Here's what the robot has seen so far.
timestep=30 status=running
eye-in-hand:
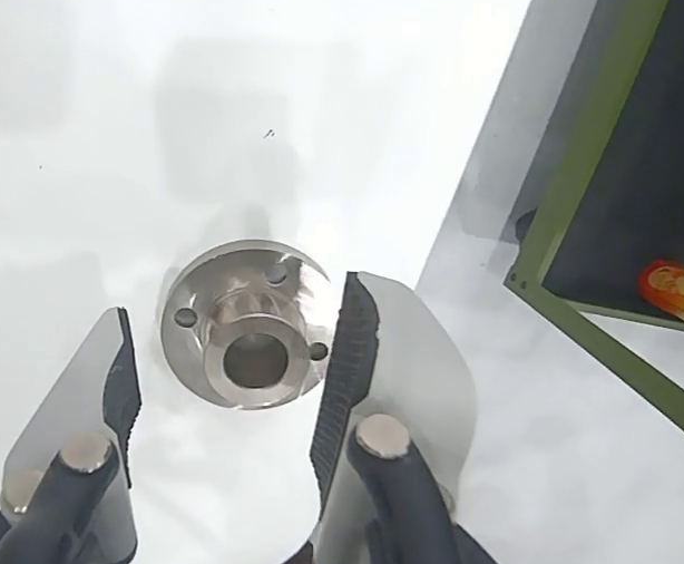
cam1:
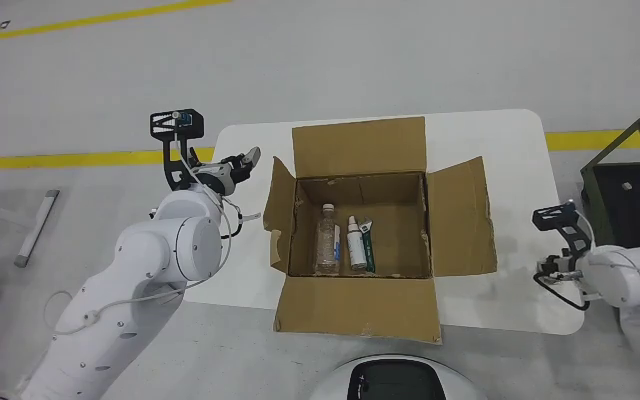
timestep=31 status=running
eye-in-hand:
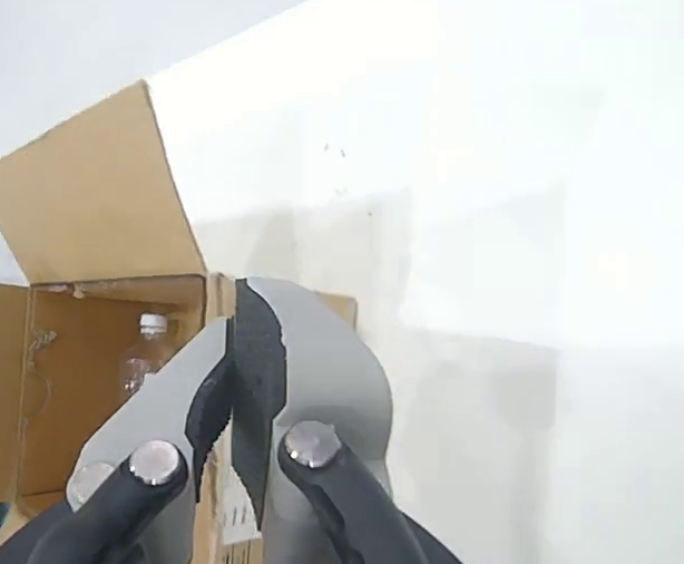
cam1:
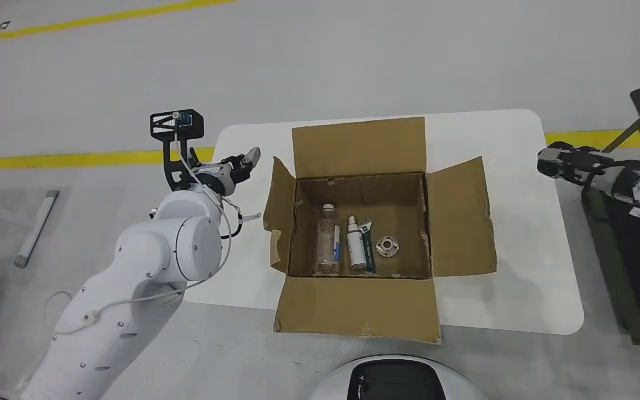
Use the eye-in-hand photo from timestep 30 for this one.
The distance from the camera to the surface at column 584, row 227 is 0.75 m.
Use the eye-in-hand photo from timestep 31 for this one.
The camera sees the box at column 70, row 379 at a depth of 0.53 m.
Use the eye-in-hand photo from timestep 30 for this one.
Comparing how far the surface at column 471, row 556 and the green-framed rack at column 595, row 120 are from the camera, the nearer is the surface at column 471, row 556.
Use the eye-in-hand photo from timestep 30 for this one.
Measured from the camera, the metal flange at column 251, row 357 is 0.15 m away.
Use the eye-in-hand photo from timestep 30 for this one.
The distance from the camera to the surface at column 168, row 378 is 0.17 m.
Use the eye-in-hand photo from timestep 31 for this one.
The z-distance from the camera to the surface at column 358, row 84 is 0.48 m.
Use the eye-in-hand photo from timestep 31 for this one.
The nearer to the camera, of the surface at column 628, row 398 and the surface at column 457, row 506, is the surface at column 628, row 398.
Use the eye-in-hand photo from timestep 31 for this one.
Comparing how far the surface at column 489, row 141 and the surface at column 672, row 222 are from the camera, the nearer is the surface at column 672, row 222.
